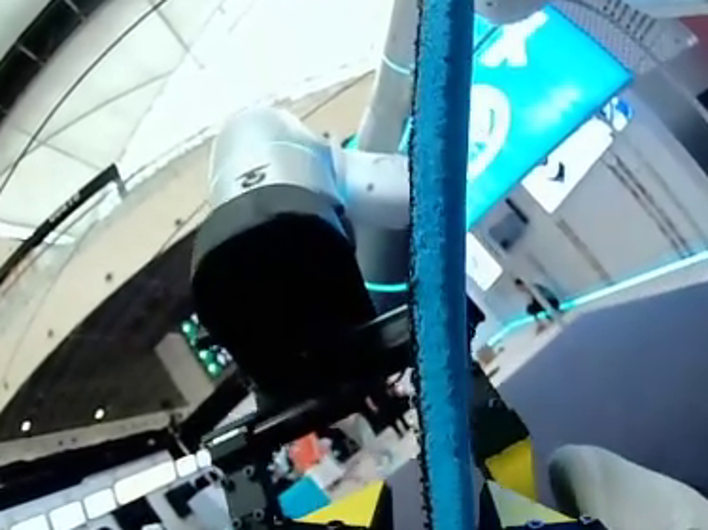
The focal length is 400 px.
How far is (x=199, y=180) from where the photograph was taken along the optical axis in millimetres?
6253

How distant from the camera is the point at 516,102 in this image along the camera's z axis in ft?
4.230

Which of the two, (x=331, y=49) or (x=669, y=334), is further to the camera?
(x=331, y=49)

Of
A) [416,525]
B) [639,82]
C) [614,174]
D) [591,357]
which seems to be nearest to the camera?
[416,525]

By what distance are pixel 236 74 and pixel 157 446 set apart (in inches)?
259.98

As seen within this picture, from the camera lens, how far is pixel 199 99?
5.881 m

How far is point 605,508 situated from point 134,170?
7.758 m

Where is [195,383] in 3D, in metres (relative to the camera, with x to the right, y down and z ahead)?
(-3.020, 2.041, 6.790)

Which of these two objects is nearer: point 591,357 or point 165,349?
point 591,357

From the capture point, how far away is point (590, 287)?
4314 mm

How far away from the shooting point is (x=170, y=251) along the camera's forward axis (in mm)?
6202

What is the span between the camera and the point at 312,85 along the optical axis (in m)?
5.931

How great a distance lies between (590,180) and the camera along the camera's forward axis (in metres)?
3.484

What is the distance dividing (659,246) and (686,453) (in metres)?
3.901

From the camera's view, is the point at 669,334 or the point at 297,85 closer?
the point at 669,334

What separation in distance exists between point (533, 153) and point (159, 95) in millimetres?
6158

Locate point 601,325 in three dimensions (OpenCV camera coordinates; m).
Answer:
(0.452, 0.101, 0.629)

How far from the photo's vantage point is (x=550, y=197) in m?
4.082

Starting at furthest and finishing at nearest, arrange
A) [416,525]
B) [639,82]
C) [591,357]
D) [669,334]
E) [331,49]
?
1. [331,49]
2. [639,82]
3. [591,357]
4. [416,525]
5. [669,334]

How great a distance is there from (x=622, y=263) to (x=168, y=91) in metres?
6.769

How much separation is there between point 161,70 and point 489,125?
567.8 centimetres

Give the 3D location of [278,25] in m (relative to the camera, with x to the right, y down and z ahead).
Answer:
(-1.281, -3.563, 5.111)

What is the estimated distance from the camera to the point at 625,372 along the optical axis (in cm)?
36.9
